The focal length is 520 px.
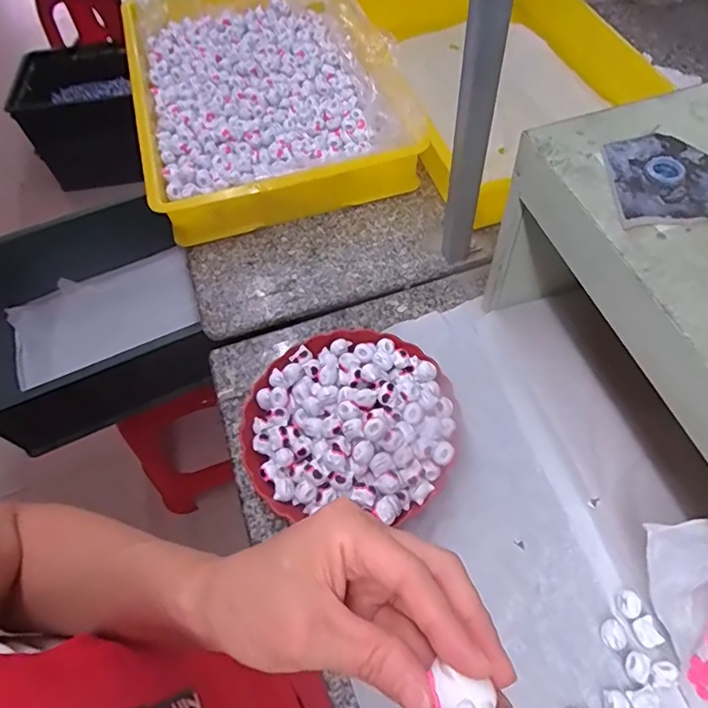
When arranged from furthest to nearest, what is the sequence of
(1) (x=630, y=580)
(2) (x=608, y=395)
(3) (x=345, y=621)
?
(2) (x=608, y=395) > (1) (x=630, y=580) > (3) (x=345, y=621)

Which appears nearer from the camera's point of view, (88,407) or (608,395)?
(608,395)

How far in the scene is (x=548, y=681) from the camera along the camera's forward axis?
50.0 centimetres

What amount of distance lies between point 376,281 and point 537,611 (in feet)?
1.504

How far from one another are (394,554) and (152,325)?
3.431ft

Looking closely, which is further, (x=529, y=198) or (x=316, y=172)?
(x=316, y=172)

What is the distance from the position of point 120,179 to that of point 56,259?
134.1 cm

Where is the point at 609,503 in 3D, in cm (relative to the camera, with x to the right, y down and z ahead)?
(28.1, 16.4, 56.1)

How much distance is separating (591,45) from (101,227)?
3.366ft

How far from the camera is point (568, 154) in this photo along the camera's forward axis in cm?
44.9

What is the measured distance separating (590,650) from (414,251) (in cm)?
54.2

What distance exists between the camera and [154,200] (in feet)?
2.354

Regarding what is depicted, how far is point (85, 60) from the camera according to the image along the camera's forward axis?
6.786ft

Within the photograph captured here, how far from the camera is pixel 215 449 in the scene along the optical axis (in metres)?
1.223

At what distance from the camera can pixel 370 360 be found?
616 mm

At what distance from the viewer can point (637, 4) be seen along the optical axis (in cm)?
108.9

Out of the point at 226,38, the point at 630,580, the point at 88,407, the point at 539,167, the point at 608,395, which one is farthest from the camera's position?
the point at 226,38

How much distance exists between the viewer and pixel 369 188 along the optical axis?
31.90 inches

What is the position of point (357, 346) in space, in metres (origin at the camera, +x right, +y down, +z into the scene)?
(0.005, -0.010, 0.643)

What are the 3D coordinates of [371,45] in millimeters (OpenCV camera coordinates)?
(30, -530, 875)

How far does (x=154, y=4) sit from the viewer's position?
1.012 metres

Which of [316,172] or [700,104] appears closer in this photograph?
[700,104]

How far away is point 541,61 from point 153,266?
2.844 feet
